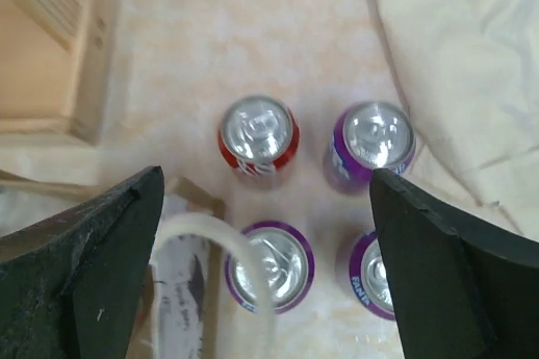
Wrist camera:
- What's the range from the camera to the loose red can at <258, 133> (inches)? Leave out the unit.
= 12.1
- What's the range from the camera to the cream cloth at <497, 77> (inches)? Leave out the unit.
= 15.5
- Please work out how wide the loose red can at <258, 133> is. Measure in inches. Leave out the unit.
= 2.4
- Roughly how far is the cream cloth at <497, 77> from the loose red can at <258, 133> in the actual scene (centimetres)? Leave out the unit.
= 24.9
